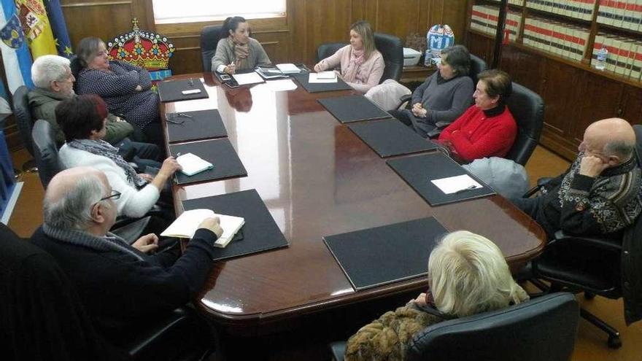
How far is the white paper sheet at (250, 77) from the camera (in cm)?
360.5
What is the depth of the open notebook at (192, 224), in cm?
172.7
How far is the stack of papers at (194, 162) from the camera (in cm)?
220.9
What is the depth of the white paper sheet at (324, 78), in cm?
354.7
